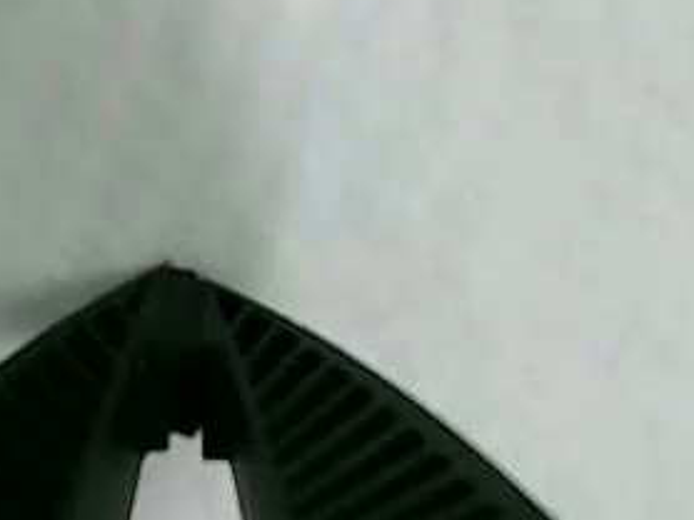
- From the camera's point of view, which is nearer: the spot at [495, 508] or the spot at [518, 358]?
- The spot at [495, 508], it seems.
- Give an estimate of the distance between the spot at [330, 338] and the spot at [518, 358]. No need to be exact.
- Around 2 cm.
- How far into the scene is the spot at [68, 181], counting from the camera? No need to be exact.
- Roughly 11 cm from the viewpoint.
- Can you tell how far the spot at [116, 8] is from the camera? No need to be exact.
- 11 cm, roughly.
